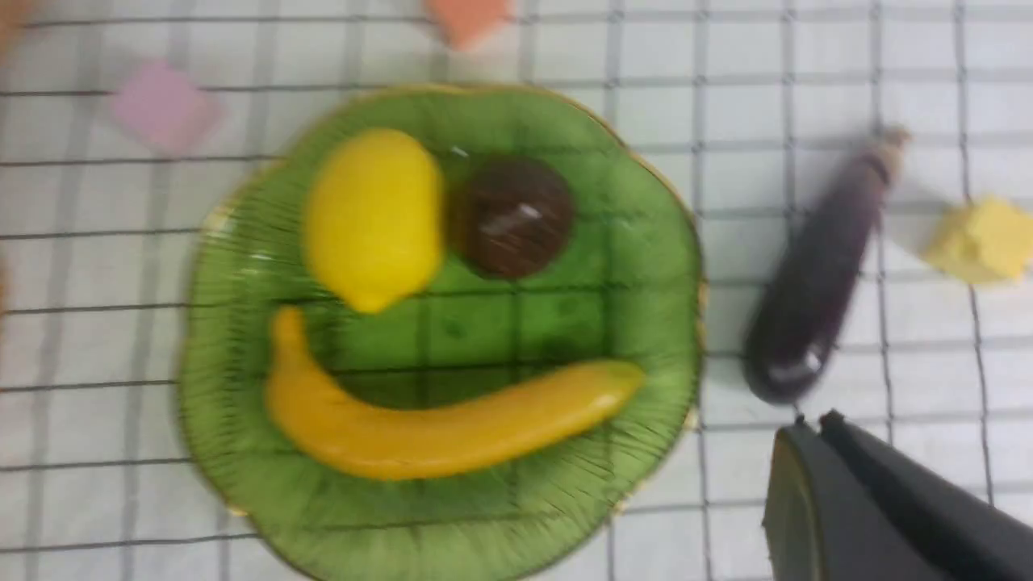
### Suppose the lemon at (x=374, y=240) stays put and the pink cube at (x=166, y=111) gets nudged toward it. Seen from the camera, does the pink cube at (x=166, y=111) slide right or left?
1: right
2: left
1

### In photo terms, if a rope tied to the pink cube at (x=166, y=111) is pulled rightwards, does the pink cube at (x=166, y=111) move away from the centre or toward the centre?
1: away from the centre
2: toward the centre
2

